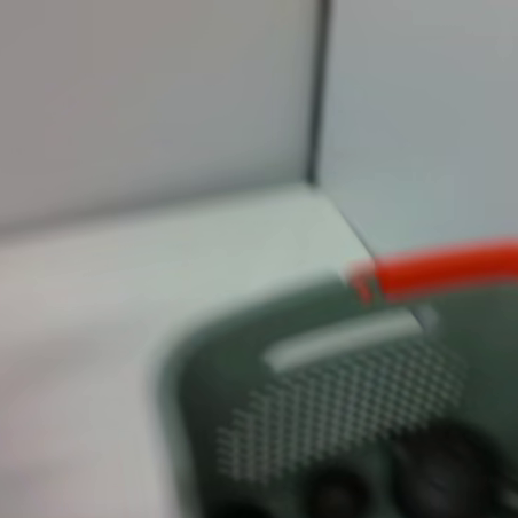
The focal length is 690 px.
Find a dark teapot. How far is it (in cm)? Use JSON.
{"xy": [450, 480], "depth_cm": 46.6}
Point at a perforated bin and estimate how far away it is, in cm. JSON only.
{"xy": [507, 338], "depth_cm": 47.4}
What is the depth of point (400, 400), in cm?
47.2
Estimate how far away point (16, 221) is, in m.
0.638
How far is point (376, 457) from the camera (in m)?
0.509
